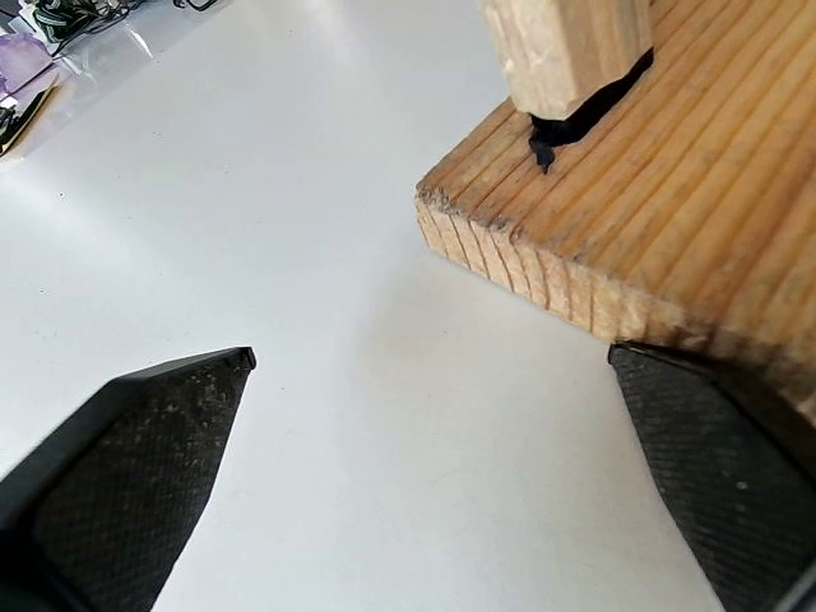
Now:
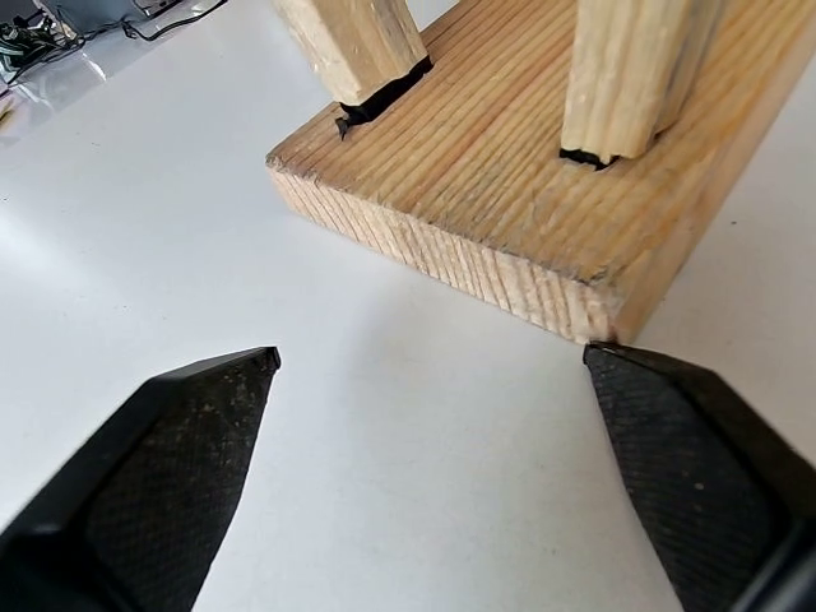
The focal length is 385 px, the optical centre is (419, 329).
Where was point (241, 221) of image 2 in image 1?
[343, 254]
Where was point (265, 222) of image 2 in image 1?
[375, 259]
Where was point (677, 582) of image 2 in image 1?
on the gripper
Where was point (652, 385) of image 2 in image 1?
on the gripper
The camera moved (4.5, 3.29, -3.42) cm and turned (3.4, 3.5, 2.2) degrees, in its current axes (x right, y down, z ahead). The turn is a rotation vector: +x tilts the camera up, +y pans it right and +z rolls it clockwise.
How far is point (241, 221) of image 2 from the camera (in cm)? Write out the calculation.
Match in image 1: (343, 254)
Lens distortion: small
Corrected for the turn = (343, 254) rotated by (-3.4, -3.5, -2.2) degrees = (317, 280)
Disparity in x = 317 - 241 = 76 px
Pixels from centre = 317 - 419 = -102 px
Depth = (focal length * move right - pixels from centre * move ahead) / disparity = (385 * 4.5 - (-102) * (-3.42)) / 76 = (1732.5 - 348.84) / 76 = 1383.66 / 76 = 18.2 cm
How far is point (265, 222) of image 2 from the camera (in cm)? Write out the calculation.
Match in image 1: (375, 259)
Lens distortion: small
Corrected for the turn = (375, 259) rotated by (-3.4, -3.5, -2.2) degrees = (349, 284)
Disparity in x = 349 - 265 = 84 px
Pixels from centre = 349 - 419 = -70 px
Depth = (focal length * move right - pixels from centre * move ahead) / disparity = (385 * 4.5 - (-70) * (-3.42)) / 84 = (1732.5 - 239.4) / 84 = 1493.1 / 84 = 17.8 cm
